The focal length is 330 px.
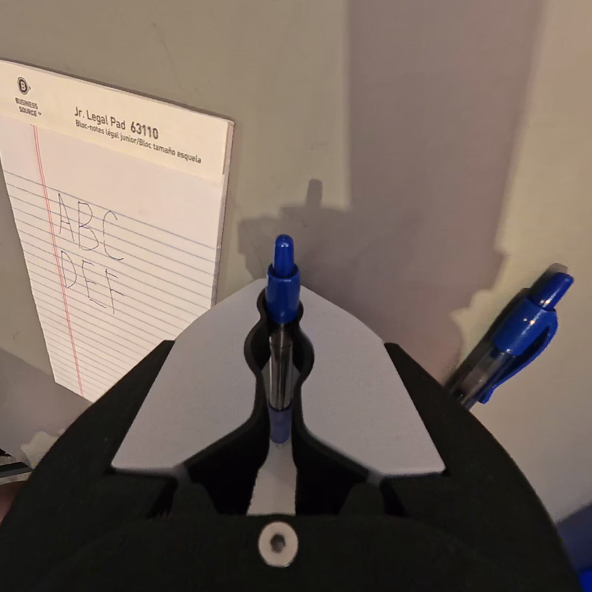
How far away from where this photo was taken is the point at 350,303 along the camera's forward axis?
0.139 meters

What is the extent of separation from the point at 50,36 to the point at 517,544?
213 mm

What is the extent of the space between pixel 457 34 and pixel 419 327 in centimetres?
9.2

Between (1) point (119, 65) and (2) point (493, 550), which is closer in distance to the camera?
(2) point (493, 550)

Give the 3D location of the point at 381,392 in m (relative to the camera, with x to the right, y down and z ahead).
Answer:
(0.020, 0.023, 0.078)

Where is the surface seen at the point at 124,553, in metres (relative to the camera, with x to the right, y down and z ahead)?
(-0.024, 0.037, 0.044)

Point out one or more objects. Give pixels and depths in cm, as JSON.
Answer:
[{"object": "blue pen", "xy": [282, 273], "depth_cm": 9.9}]

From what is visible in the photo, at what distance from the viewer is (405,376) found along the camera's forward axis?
0.084 metres

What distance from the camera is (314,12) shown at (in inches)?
4.11

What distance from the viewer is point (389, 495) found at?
0.192 ft

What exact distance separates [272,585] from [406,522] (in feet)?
0.073

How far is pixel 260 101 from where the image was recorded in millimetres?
120

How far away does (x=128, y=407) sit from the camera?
71 mm

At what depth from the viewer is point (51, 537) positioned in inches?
1.90

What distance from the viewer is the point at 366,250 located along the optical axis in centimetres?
12.8

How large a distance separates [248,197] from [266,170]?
13 millimetres
